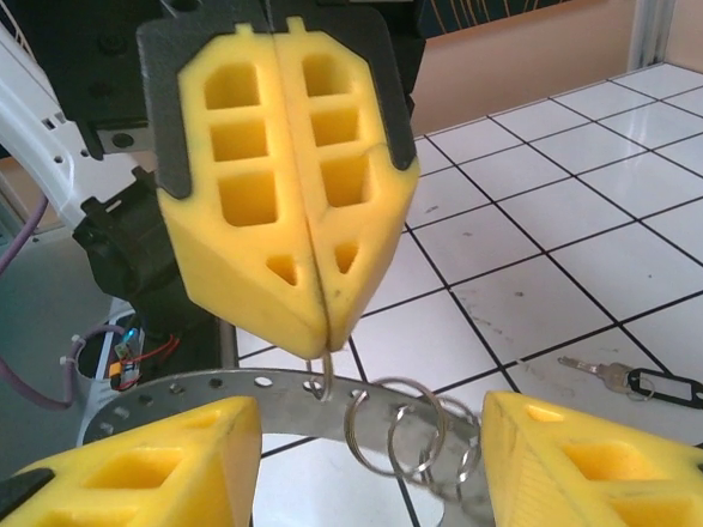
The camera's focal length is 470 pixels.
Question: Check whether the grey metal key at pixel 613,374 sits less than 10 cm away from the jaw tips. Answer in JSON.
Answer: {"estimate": false}

